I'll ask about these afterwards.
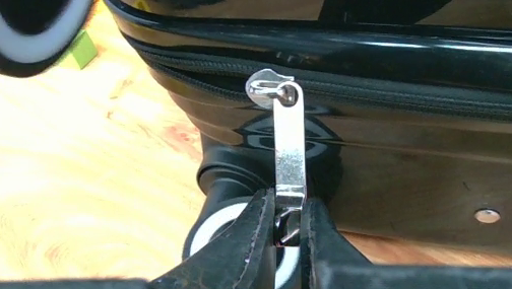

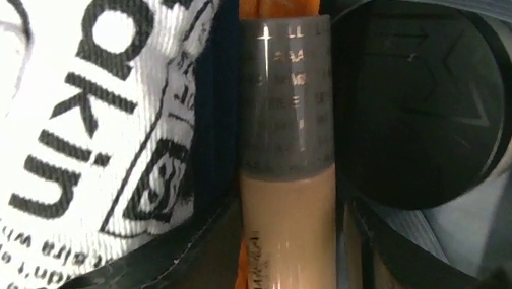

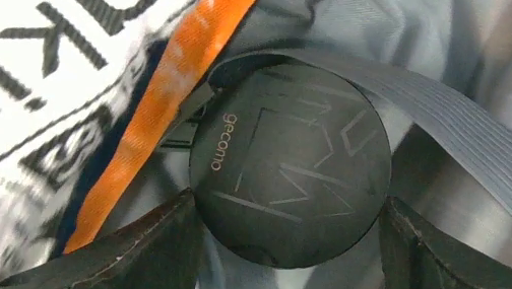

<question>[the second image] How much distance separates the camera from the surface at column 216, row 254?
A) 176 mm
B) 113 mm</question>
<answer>B) 113 mm</answer>
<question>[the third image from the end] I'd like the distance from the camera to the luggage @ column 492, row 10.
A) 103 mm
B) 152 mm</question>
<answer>A) 103 mm</answer>
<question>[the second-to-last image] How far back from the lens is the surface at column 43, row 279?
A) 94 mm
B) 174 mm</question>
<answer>A) 94 mm</answer>
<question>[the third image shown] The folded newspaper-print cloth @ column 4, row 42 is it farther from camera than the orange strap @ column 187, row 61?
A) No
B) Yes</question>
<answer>A) No</answer>
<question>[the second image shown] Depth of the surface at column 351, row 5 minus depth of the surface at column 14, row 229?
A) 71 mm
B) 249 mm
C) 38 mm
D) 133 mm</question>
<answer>C) 38 mm</answer>
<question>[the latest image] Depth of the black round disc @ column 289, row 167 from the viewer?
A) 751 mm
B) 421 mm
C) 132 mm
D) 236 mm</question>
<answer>C) 132 mm</answer>
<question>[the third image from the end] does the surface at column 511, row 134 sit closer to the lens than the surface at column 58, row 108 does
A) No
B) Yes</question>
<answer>B) Yes</answer>
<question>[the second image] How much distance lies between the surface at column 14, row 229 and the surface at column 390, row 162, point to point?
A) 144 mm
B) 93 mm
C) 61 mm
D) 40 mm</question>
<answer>B) 93 mm</answer>
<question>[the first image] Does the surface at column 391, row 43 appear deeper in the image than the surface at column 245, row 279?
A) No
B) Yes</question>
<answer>B) Yes</answer>
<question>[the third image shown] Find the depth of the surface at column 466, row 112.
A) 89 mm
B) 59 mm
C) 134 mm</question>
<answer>C) 134 mm</answer>
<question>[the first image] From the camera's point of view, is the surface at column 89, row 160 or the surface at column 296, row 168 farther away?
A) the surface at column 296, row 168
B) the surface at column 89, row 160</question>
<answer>B) the surface at column 89, row 160</answer>
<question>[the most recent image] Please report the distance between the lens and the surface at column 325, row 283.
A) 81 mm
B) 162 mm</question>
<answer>B) 162 mm</answer>
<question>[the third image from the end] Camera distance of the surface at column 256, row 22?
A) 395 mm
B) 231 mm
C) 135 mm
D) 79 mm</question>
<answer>C) 135 mm</answer>
